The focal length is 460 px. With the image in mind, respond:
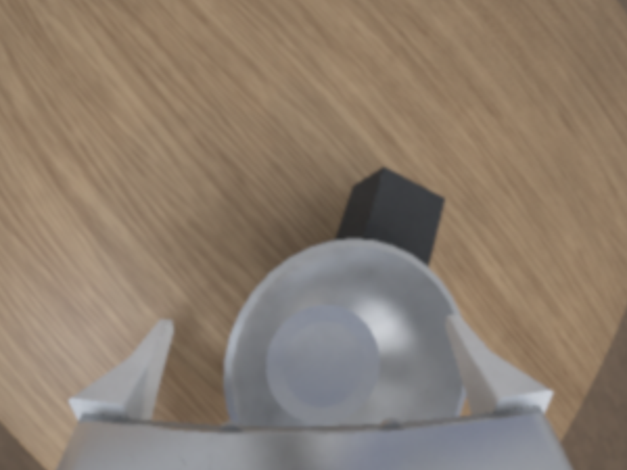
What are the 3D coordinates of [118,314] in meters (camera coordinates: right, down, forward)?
(-0.088, 0.037, 0.194)

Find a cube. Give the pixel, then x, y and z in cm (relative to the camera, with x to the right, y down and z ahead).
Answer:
[393,214], at (3.7, -0.9, 20.8)

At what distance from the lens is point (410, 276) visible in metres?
0.208

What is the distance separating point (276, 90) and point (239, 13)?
0.054 metres

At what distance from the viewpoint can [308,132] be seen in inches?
9.50

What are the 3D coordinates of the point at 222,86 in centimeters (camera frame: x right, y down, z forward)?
(-4.8, -7.7, 22.9)

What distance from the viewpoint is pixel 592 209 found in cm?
31.7

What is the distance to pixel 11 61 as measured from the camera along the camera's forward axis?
19.0cm

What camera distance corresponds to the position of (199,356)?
0.203m

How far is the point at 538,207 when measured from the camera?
0.963 ft

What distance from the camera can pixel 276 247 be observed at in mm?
225

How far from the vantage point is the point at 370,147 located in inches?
9.98

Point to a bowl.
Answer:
(343, 341)

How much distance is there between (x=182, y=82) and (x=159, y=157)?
43 mm
